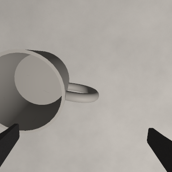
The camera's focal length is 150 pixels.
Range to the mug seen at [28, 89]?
Roughly 20 centimeters.
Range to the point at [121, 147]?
Roughly 23 centimeters.
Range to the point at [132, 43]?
Roughly 20 centimeters.
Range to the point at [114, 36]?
Roughly 20 centimeters.
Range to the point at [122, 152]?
Roughly 24 centimeters.
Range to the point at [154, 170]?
Roughly 25 centimeters.
